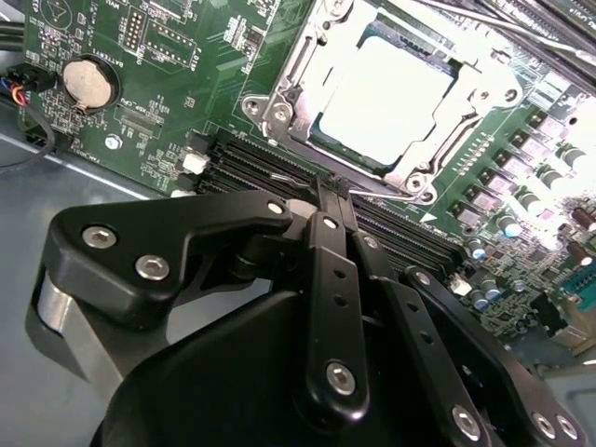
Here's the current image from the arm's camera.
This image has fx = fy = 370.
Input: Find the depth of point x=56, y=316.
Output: ~7.3cm
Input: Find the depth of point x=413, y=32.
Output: ~13.9cm
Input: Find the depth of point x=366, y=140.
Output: ~15.9cm
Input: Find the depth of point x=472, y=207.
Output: ~18.2cm
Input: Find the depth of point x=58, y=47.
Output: ~15.3cm
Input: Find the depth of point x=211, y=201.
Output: ~10.1cm
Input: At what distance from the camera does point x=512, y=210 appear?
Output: ~18.4cm
